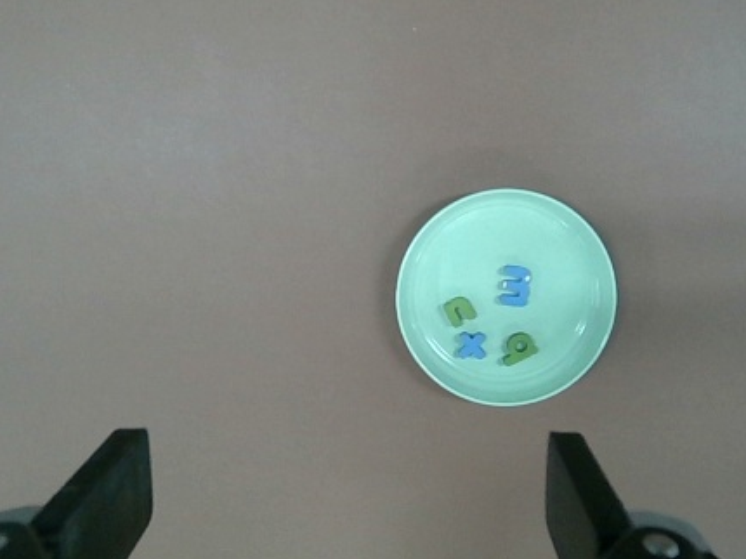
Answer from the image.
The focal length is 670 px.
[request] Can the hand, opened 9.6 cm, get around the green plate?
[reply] No.
